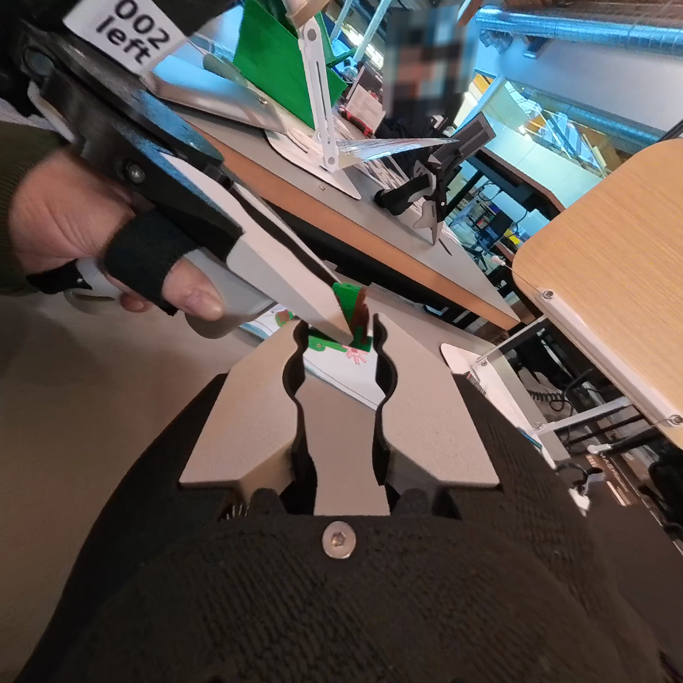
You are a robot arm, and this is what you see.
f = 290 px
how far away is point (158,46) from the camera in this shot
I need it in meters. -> Roughly 0.130 meters.
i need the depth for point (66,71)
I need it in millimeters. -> Roughly 100 millimeters.
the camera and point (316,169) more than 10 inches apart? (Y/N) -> Y.
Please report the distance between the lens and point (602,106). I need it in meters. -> Roughly 3.555 meters.
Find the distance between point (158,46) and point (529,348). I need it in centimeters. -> Roughly 242.2 centimeters.
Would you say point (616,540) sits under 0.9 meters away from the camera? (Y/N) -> Y.
